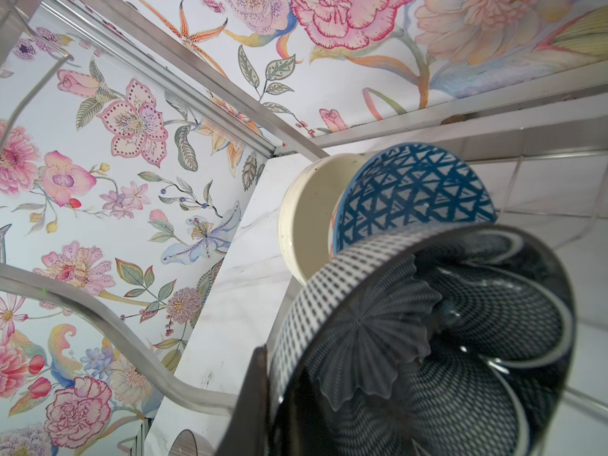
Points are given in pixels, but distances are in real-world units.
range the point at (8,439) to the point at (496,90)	40 inches
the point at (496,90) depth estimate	11 inches
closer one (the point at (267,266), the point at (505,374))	The point at (505,374)
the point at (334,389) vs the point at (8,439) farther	The point at (8,439)
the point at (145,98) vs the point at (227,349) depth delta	3 inches
